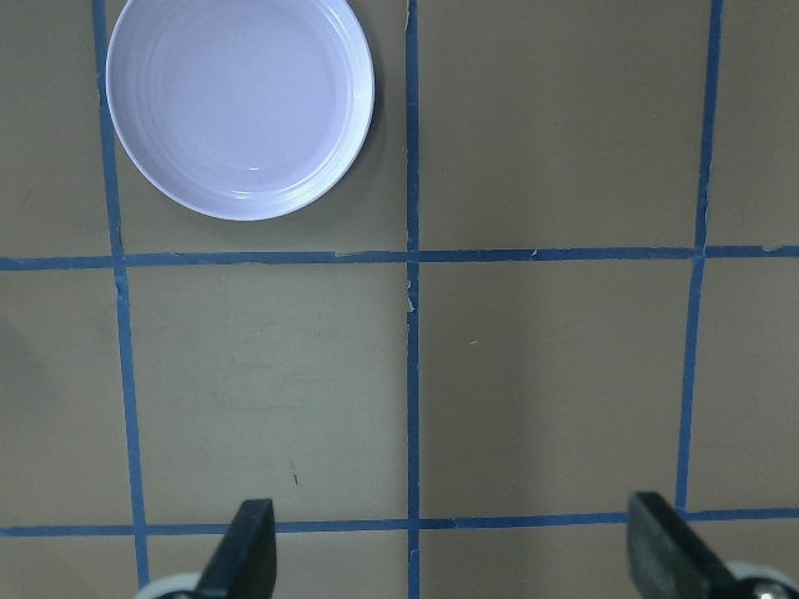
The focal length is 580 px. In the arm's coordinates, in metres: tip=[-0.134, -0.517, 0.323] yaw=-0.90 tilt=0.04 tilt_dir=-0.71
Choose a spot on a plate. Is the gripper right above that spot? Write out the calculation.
Plate: pixel (242, 99)
Spot straight below the gripper: (406, 327)
Offset right in the image ~ -0.126 m
Offset up in the image ~ 0.189 m
Image right, in the arm's axes = (cos(yaw), sin(yaw)) = (cos(-0.90), sin(-0.90)) = (0.622, -0.783)
Image up, in the arm's axes = (-sin(yaw), cos(yaw)) = (0.783, 0.622)
Move = offset right * image right + offset up * image up = -0.126 * (0.622, -0.783) + 0.189 * (0.783, 0.622) = (0.070, 0.216) m
New position = tip + move = (-0.134, -0.517) + (0.070, 0.216) = (-0.064, -0.301) m
Distance to move = sqrt(0.070**2 + 0.216**2) = 0.227 m
Lined up (within 0.02 m)? 0.227 >= 0.02, so no
